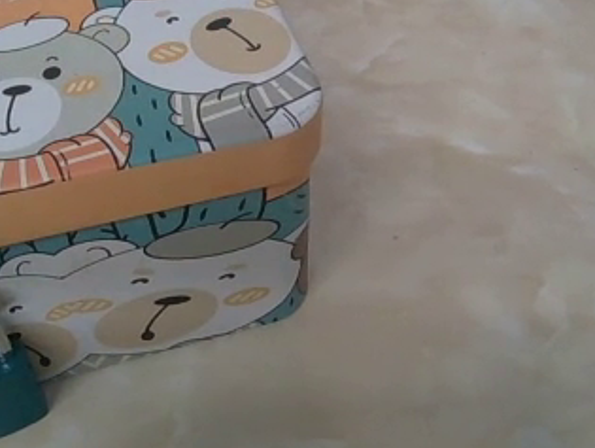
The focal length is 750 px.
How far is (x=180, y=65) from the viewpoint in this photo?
162mm

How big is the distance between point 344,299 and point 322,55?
112 millimetres

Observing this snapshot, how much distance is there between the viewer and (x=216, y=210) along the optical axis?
0.163 metres

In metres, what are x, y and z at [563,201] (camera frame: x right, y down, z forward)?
(0.085, -0.007, 0.234)

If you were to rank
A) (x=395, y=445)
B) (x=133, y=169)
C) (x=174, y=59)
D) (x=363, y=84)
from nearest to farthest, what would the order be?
(x=133, y=169) < (x=174, y=59) < (x=395, y=445) < (x=363, y=84)

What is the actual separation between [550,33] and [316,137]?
0.580 ft

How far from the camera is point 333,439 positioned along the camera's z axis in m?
0.185

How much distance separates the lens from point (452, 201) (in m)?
0.234

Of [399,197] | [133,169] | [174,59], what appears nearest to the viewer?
[133,169]

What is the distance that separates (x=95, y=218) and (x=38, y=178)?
15mm

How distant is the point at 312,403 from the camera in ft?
0.625

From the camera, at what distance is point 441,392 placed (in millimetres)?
193

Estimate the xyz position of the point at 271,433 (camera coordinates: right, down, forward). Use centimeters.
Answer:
(-0.6, 5.1, 18.6)

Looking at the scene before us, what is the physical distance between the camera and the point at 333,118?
10.19 inches

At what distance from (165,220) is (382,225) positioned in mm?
87

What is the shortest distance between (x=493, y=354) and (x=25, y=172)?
127mm

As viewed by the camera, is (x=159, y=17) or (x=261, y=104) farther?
(x=159, y=17)

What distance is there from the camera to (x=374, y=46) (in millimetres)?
286

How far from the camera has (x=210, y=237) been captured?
0.169m

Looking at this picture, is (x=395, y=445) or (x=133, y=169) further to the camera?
(x=395, y=445)

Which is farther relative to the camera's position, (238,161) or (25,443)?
(25,443)

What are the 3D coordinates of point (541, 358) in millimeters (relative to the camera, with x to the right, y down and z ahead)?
(65, 35, 199)
